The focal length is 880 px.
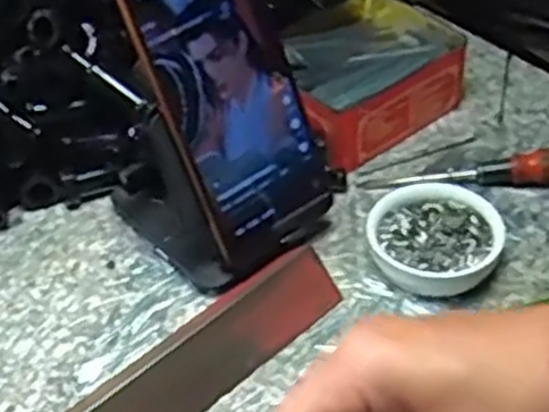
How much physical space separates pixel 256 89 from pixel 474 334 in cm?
22.7

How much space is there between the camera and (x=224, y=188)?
0.47 m

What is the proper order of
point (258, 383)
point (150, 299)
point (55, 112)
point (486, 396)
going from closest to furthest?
point (486, 396) → point (258, 383) → point (150, 299) → point (55, 112)

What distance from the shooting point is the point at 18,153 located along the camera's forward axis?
52.8 cm

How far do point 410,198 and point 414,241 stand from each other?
1.00 inches

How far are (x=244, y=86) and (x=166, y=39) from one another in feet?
0.17

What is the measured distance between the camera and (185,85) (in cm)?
44.8

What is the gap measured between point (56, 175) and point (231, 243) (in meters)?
0.14

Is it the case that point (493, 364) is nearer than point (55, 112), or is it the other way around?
point (493, 364)

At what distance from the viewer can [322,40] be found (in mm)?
609

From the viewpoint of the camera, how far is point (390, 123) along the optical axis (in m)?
0.57

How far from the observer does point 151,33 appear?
43.5 cm

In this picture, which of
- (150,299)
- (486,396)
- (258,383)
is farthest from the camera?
(150,299)

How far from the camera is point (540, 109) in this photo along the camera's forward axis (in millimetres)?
607

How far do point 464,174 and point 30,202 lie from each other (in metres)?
0.27

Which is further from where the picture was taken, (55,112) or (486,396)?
(55,112)

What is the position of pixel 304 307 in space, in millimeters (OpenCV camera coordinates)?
(16, 55, 476)

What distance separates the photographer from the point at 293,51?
58.9cm

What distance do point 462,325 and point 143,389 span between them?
0.19m

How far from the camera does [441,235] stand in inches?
19.51

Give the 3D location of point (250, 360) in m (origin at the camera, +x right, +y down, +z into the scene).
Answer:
(-0.013, 0.081, 0.458)

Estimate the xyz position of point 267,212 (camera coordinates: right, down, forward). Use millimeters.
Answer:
(-4, 4, 488)
